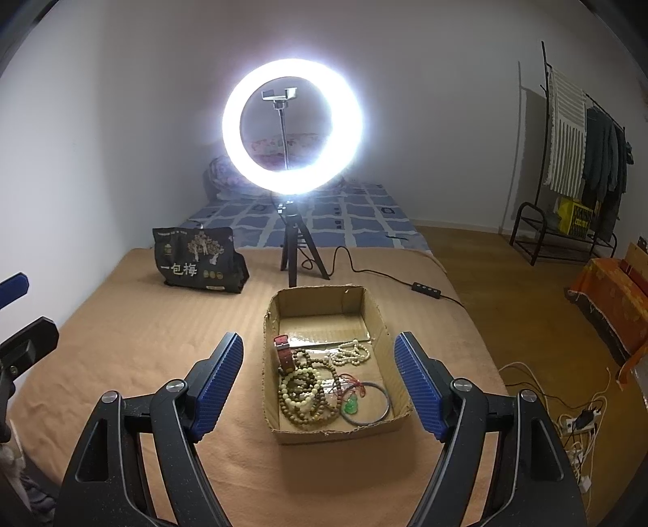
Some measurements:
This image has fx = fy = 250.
As seen in the photo, which lies farther from the camera: the black snack bag seen at 199,260 or the open brown cardboard box seen at 375,308?
[a] the open brown cardboard box
[b] the black snack bag
Answer: b
From this vantage point, how far off is the red-strapped watch seen at 284,351?
[a] 32 centimeters
[b] 55 centimeters
[c] 162 centimeters
[d] 95 centimeters
Answer: a
is the green pendant seen at 350,405 behind the tan ribbed blanket seen at 162,345 depth-wise
[a] No
[b] Yes
Answer: a
